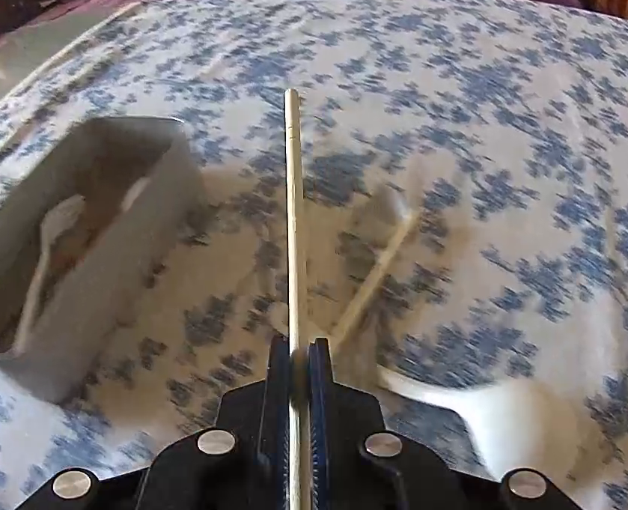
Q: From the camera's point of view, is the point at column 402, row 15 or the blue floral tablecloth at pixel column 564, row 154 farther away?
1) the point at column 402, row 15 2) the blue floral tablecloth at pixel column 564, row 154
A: 1) the point at column 402, row 15
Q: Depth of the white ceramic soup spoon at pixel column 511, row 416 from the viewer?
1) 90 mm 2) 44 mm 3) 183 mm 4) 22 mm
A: 3) 183 mm
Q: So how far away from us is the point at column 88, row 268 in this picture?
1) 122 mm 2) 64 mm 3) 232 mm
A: 3) 232 mm
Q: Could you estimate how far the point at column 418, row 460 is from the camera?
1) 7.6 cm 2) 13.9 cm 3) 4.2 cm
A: 1) 7.6 cm
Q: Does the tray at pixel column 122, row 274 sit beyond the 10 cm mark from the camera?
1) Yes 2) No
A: 1) Yes
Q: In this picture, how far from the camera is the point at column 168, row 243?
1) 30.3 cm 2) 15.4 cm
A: 1) 30.3 cm
